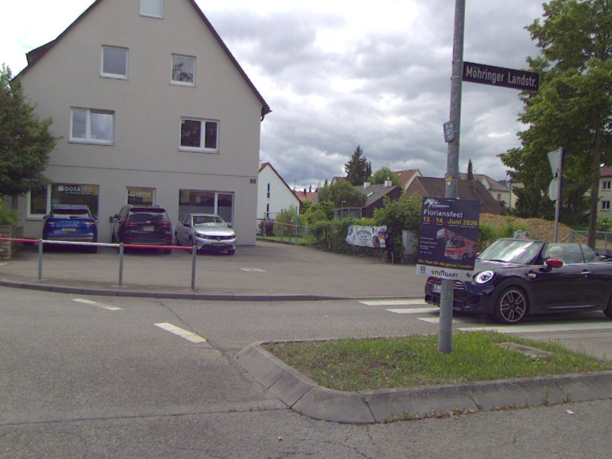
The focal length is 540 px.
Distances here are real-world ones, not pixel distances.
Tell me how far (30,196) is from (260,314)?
16.7 metres

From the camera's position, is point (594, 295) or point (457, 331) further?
point (594, 295)

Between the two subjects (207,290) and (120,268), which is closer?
(207,290)

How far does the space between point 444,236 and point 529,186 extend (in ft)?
276

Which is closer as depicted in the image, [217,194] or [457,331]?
[457,331]

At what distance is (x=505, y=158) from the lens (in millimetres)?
17430

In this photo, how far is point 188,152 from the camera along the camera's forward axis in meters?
23.7

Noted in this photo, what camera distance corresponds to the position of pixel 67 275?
38.4ft

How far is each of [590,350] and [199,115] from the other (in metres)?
19.8

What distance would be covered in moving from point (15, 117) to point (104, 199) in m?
5.46

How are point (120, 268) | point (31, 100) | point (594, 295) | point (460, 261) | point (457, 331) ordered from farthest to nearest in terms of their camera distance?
point (31, 100) > point (120, 268) > point (594, 295) > point (457, 331) > point (460, 261)

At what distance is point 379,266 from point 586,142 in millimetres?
7421

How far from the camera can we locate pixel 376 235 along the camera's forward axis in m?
20.6

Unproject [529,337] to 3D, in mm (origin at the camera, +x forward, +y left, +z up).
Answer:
(6863, -2641, -1241)

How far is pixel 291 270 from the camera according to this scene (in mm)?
15211

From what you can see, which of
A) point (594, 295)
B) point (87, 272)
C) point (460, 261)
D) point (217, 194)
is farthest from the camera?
point (217, 194)

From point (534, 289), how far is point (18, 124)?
16.7m

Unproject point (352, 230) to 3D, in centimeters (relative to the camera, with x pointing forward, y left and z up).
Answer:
(2223, -180, -2)

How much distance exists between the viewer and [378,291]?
1211 centimetres

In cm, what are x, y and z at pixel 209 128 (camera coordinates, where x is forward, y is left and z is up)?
(2918, 536, 534)

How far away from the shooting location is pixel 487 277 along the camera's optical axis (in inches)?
372

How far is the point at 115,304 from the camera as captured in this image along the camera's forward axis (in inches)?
353

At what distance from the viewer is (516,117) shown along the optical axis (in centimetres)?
1693
